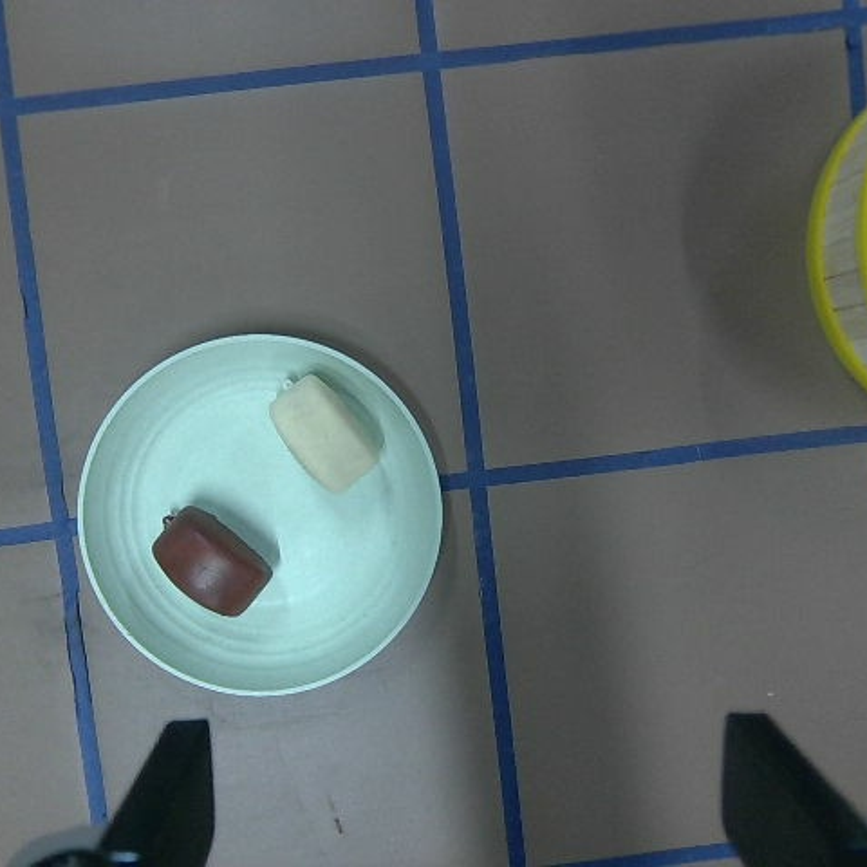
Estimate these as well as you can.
| finger-to-pale green round plate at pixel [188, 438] gap | 13.9in |
